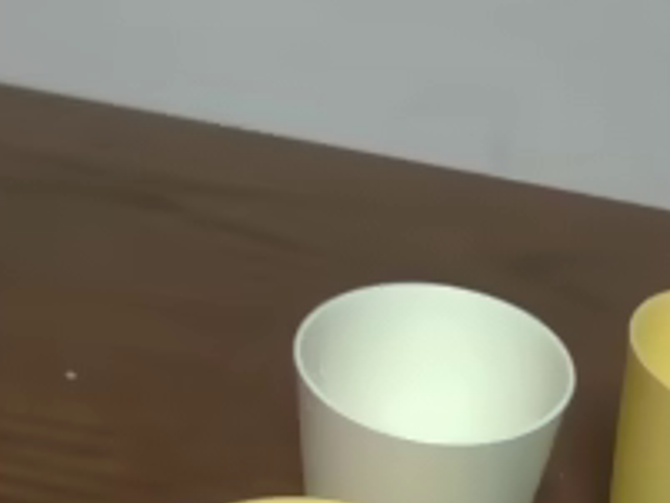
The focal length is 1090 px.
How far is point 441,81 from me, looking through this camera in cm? about 58.5 centimetres
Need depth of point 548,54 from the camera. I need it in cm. about 56.1 centimetres
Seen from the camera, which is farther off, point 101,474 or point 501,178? point 501,178
